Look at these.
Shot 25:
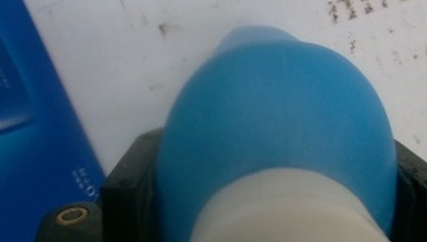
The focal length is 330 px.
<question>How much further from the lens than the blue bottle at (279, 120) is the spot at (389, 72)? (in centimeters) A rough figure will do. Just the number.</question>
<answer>16</answer>
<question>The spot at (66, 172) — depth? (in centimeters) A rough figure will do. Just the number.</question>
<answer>22</answer>
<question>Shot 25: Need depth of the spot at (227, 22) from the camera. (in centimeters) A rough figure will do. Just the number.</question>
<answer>23</answer>
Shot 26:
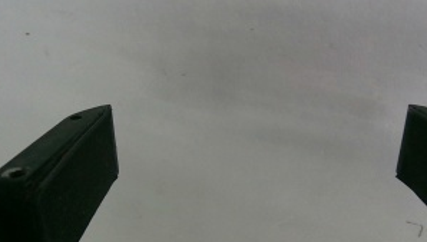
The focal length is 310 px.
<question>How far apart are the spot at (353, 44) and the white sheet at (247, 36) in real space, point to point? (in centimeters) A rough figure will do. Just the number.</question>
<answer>4</answer>
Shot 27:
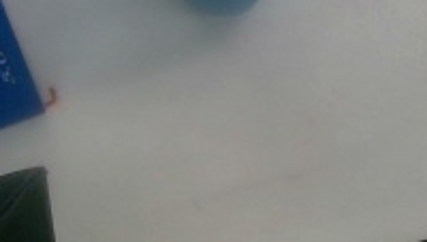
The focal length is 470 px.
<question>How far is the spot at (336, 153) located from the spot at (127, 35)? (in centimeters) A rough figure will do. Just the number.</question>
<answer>13</answer>
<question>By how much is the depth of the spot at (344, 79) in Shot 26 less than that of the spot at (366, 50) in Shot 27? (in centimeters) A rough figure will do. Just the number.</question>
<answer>14</answer>
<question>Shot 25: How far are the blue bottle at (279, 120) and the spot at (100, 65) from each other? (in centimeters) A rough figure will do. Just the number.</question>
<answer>20</answer>
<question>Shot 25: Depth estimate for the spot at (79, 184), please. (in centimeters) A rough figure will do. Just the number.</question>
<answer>23</answer>
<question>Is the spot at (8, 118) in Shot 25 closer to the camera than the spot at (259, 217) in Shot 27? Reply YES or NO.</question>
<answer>YES.</answer>
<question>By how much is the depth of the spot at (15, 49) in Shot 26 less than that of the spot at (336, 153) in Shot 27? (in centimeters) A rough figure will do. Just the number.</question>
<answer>12</answer>
